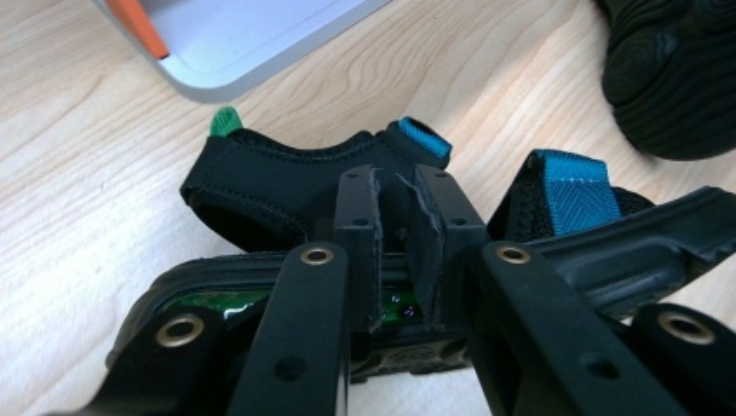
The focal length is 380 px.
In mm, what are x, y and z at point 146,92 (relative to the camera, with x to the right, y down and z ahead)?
(-110, -57, 185)

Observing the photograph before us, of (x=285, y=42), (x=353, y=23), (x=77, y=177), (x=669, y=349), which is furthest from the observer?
(x=353, y=23)

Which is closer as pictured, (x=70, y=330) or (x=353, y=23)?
(x=70, y=330)

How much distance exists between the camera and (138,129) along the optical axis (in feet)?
0.58

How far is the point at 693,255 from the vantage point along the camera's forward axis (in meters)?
0.09

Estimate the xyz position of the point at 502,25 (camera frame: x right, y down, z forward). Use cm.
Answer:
(8.6, -11.8, 24.0)

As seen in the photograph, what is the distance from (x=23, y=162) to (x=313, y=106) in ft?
0.43

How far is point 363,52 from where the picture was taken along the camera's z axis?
0.705 feet

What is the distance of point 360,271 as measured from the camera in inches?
3.35

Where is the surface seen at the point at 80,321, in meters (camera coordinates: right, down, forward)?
(-0.111, 0.044, 0.145)

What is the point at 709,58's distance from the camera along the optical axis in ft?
0.58

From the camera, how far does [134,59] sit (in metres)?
0.19

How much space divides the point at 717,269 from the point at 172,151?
281 millimetres

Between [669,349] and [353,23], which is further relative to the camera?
[353,23]

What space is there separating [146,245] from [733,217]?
7.86 inches

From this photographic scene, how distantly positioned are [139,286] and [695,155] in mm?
269

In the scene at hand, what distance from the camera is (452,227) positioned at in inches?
3.30

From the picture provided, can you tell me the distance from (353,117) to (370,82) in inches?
1.00

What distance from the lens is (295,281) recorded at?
0.229 feet

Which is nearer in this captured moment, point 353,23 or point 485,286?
point 485,286

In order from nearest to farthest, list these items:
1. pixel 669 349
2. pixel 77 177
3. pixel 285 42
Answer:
pixel 669 349
pixel 77 177
pixel 285 42

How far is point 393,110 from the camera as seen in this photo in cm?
20.3

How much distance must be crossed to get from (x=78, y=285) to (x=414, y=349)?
13.7 centimetres
